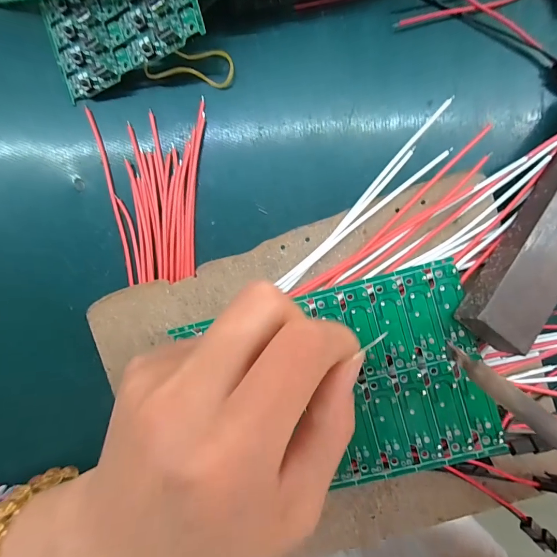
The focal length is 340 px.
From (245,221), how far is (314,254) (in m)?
0.052

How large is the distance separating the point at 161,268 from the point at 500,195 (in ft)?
0.604

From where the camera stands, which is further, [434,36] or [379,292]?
[434,36]

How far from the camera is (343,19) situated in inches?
7.52

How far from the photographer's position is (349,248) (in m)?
0.174

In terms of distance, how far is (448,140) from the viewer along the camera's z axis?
188 millimetres

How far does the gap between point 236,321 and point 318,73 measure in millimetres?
158

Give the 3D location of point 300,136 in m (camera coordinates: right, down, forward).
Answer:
(0.013, -0.081, 0.196)

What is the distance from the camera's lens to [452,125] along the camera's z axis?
0.192 metres

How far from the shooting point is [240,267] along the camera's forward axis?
0.176 m

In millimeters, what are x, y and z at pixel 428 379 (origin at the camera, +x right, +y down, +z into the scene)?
(70, 47, 160)

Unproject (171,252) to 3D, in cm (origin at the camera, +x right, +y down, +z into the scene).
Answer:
(-6.2, -1.5, 19.9)

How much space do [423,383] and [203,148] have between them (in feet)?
0.555

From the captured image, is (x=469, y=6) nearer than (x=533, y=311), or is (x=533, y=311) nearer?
(x=533, y=311)

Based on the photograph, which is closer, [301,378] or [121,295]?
[301,378]

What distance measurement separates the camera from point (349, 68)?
0.627ft

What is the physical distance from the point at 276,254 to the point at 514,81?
16.2 centimetres

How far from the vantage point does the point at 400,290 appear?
162 millimetres

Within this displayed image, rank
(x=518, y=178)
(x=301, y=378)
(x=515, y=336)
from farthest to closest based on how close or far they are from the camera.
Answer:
(x=518, y=178), (x=515, y=336), (x=301, y=378)

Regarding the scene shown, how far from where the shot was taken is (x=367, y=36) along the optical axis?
0.190m

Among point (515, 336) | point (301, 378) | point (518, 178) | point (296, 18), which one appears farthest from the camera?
point (296, 18)

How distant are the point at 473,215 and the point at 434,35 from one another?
4.06 inches

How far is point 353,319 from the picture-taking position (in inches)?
6.38
